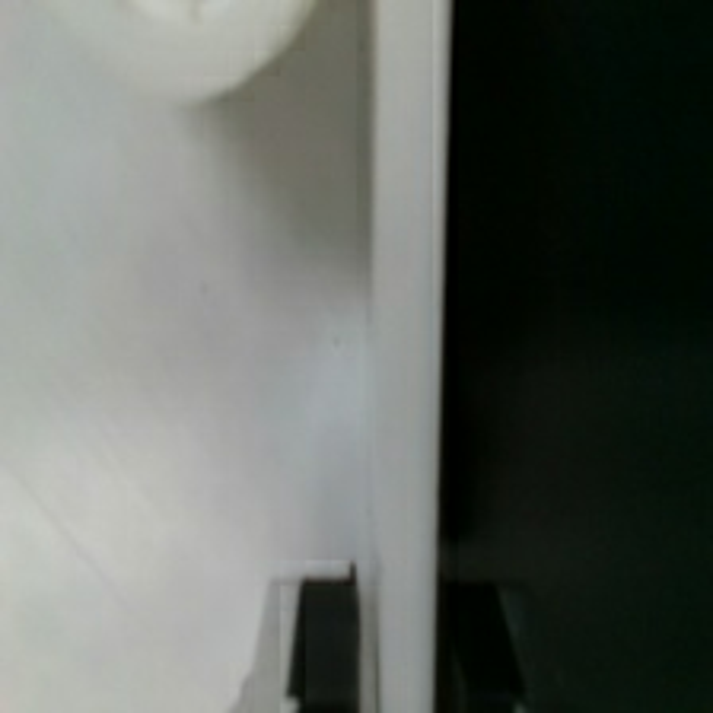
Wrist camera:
The camera is separated from the spot at (488, 412) by 9.2 cm.
Seen from the camera, the spot at (622, 141) lies at a depth of 8.2 cm.
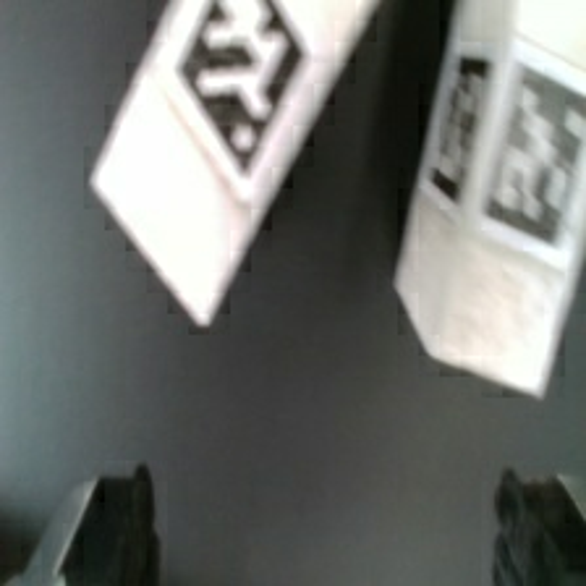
The camera is separated from the spot at (333, 401) by 13.7 cm.
Seen from the camera, the spot at (472, 179) lies at a depth of 9.7 cm.
